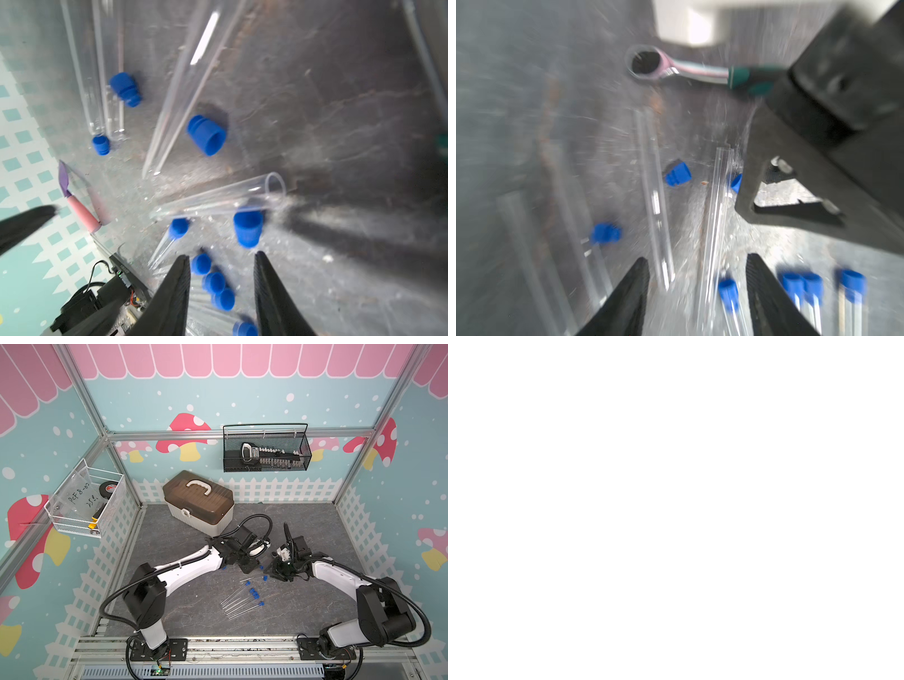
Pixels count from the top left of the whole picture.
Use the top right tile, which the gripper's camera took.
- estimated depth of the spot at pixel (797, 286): 145 mm
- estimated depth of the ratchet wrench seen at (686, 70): 165 mm
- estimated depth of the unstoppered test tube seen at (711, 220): 167 mm
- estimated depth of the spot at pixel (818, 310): 155 mm
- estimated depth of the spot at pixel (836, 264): 154 mm
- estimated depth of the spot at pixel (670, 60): 163 mm
